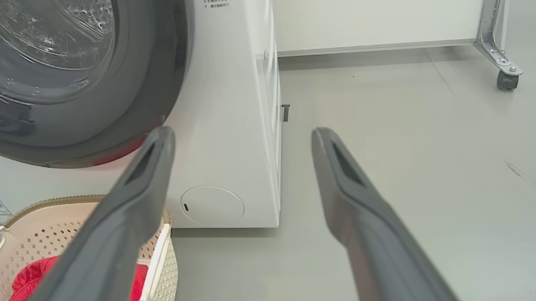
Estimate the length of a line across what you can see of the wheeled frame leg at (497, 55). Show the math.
Actual size ≈ 23.6 cm
Endpoints: (483, 0), (506, 90)
Apparent size = √((506 - 483)² + (90 - 0)²) = 93 px
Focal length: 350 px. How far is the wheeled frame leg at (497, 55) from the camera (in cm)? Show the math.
Depth = focal length × actual size / apparent size = 350 × 23.6 / 93 = 88.8 cm
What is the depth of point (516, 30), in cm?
109.5
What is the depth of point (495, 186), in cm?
61.8
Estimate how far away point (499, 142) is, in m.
0.708
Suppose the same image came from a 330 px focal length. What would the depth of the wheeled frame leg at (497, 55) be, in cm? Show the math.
Depth = focal length × actual size / apparent size = 330 × 23.6 / 93 = 83.7 cm
